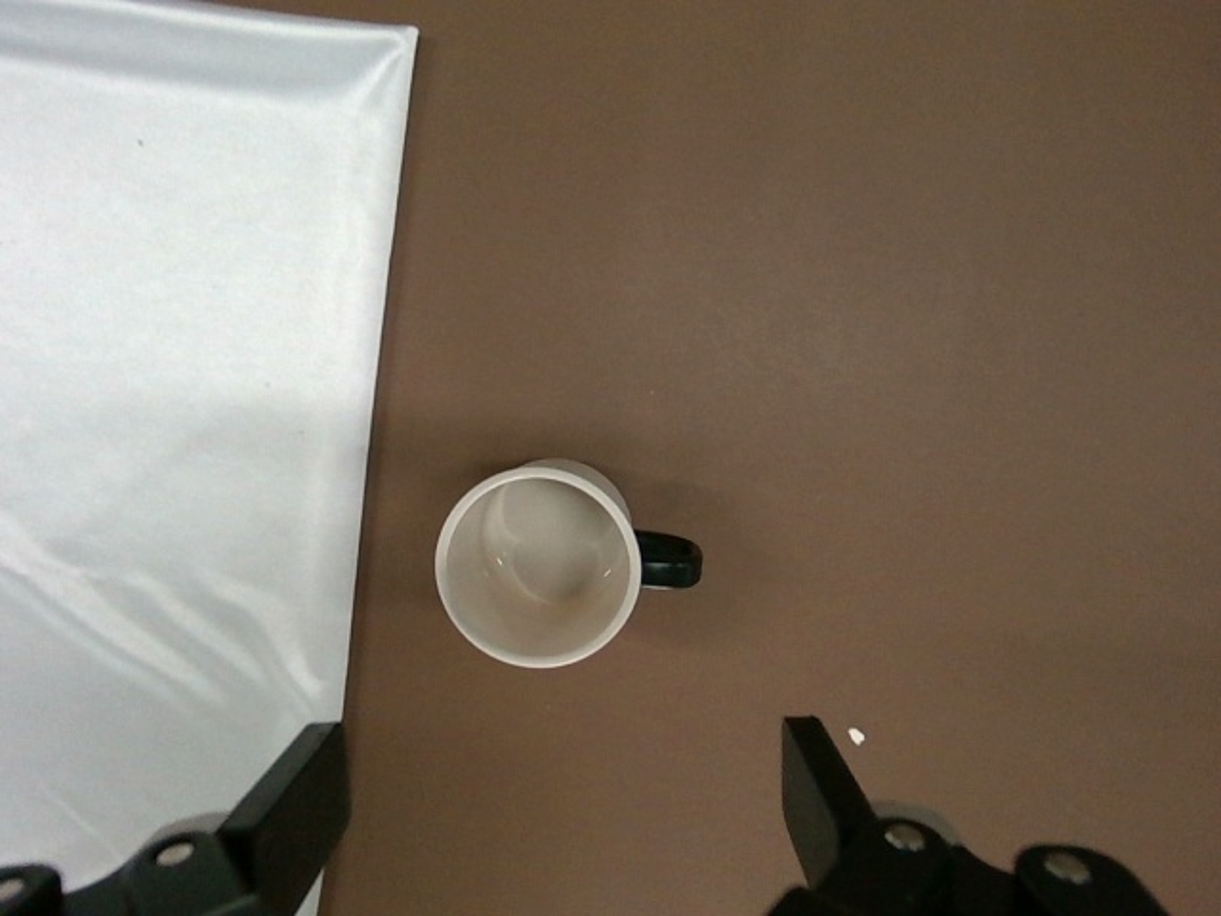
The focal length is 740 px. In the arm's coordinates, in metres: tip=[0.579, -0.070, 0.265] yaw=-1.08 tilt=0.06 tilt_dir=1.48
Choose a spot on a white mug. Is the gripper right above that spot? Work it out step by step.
White mug: pixel (538, 565)
Spot straight below the gripper: (613, 527)
Offset right in the image: about -0.044 m
Offset up in the image: about -0.022 m
Image right, in the arm's axes = (cos(yaw), sin(yaw)) = (cos(-1.08), sin(-1.08)) = (0.471, -0.882)
Image up, in the arm's axes = (-sin(yaw), cos(yaw)) = (0.882, 0.471)
Move = offset right * image right + offset up * image up = -0.044 * (0.471, -0.882) + (-0.022) * (0.882, 0.471) = (-0.040, 0.028) m
Goal = tip + move = (0.579, -0.070) + (-0.040, 0.028) = (0.539, -0.042) m
Length of the move = sqrt((-0.040)^2 + 0.028^2) = 0.049 m
Lined up (within 0.02 m)? 0.049 >= 0.02, so no
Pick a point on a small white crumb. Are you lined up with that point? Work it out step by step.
Small white crumb: pixel (855, 731)
Spot straight below the gripper: (613, 527)
Offset right in the image: about 0.141 m
Offset up in the image: about -0.123 m
Image right, in the arm's axes = (cos(yaw), sin(yaw)) = (cos(-1.08), sin(-1.08)) = (0.471, -0.882)
Image up, in the arm's axes = (-sin(yaw), cos(yaw)) = (0.882, 0.471)
Move = offset right * image right + offset up * image up = 0.141 * (0.471, -0.882) + (-0.123) * (0.882, 0.471) = (-0.042, -0.182) m
Goal = tip + move = (0.579, -0.070) + (-0.042, -0.182) = (0.537, -0.252) m
Length of the move = sqrt((-0.042)^2 + (-0.182)^2) = 0.187 m
Lined up (within 0.02 m)? 0.187 >= 0.02, so no
